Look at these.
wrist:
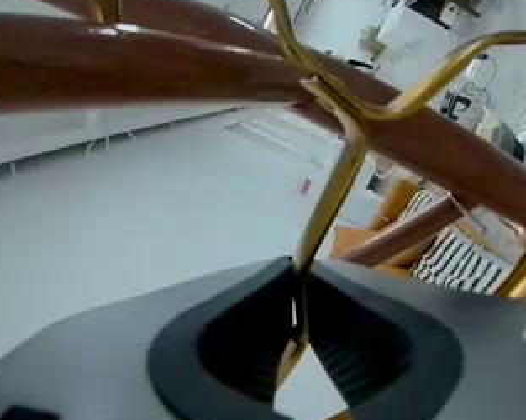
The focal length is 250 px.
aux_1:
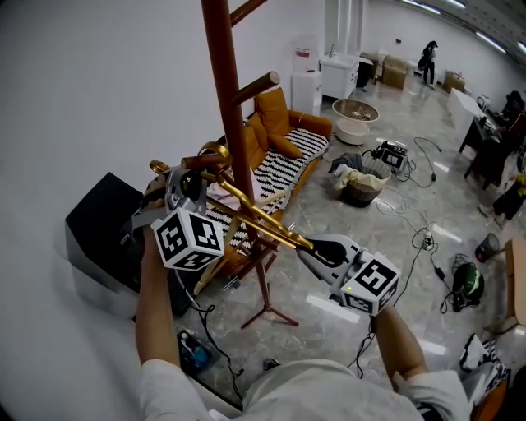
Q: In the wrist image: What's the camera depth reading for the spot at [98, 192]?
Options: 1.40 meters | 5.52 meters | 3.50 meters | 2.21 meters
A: 1.40 meters
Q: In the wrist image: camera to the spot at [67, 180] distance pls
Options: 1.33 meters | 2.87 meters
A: 1.33 meters
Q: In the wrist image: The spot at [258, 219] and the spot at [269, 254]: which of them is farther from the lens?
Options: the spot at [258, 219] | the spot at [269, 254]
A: the spot at [258, 219]
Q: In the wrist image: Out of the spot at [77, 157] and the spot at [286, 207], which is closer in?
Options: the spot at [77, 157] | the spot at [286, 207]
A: the spot at [77, 157]
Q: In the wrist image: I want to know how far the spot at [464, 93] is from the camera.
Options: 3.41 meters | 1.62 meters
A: 1.62 meters
